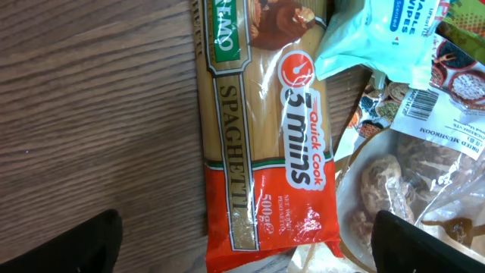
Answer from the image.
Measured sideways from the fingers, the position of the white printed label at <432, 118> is 12 centimeters right.
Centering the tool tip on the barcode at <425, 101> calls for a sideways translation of 12 centimeters right.
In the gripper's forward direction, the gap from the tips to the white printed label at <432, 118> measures 7 centimeters.
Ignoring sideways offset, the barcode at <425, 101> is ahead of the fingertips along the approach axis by 8 centimeters.
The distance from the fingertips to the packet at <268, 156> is 5 centimeters.
